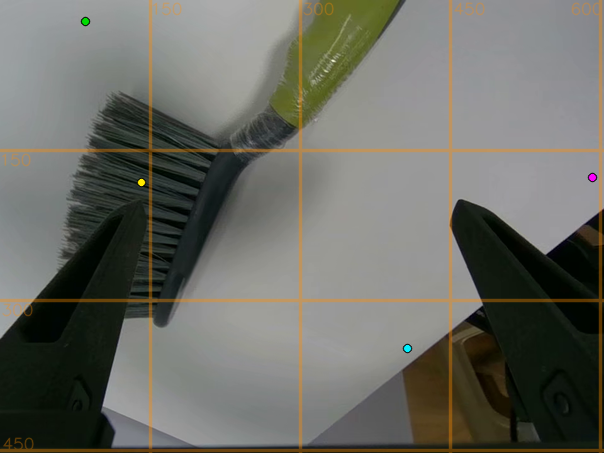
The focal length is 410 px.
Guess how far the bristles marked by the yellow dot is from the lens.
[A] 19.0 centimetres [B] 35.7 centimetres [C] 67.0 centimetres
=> [A]
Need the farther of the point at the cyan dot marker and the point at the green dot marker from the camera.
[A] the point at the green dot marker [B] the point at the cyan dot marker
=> [B]
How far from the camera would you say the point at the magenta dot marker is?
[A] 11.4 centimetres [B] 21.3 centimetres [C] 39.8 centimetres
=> [B]
